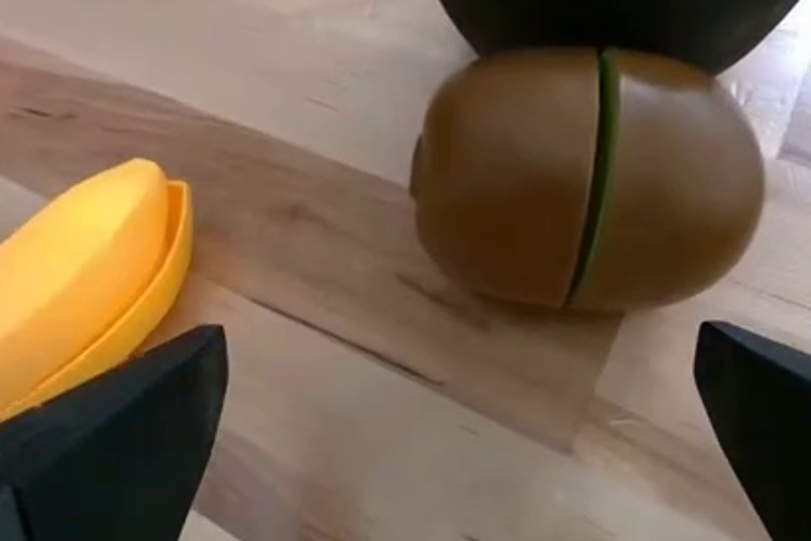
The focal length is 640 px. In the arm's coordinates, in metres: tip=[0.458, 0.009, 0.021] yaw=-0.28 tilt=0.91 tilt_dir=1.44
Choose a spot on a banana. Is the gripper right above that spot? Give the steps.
Banana: pixel (52, 309)
Spot straight below the gripper: (486, 401)
Offset right in the image ≈ -0.084 m
Offset up in the image ≈ 0.014 m
Image right, in the arm's axes = (cos(yaw), sin(yaw)) = (cos(-0.28), sin(-0.28)) = (0.961, -0.276)
Image up, in the arm's axes = (-sin(yaw), cos(yaw)) = (0.276, 0.961)
Move = offset right × image right + offset up × image up = -0.084 × (0.961, -0.276) + 0.014 × (0.276, 0.961) = (-0.077, 0.037) m
Goal = tip + move = (0.458, 0.009) + (-0.077, 0.037) = (0.381, 0.046) m
Distance to move = √((-0.077)² + 0.037²) = 0.085 m
Lined up (within 0.02 m)? 0.085 ≥ 0.02, so no
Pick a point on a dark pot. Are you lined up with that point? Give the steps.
Dark pot: pixel (693, 4)
Spot straight below the gripper: (486, 401)
Offset right in the image ≈ 0.045 m
Offset up in the image ≈ 0.057 m
Image right, in the arm's axes = (cos(yaw), sin(yaw)) = (cos(-0.28), sin(-0.28)) = (0.961, -0.276)
Image up, in the arm's axes = (-sin(yaw), cos(yaw)) = (0.276, 0.961)
Move = offset right × image right + offset up × image up = 0.045 × (0.961, -0.276) + 0.057 × (0.276, 0.961) = (0.059, 0.042) m
Goal = tip + move = (0.458, 0.009) + (0.059, 0.042) = (0.517, 0.051) m
Distance to move = √(0.059² + 0.042²) = 0.072 m
Lined up (within 0.02 m)? 0.072 ≥ 0.02, so no
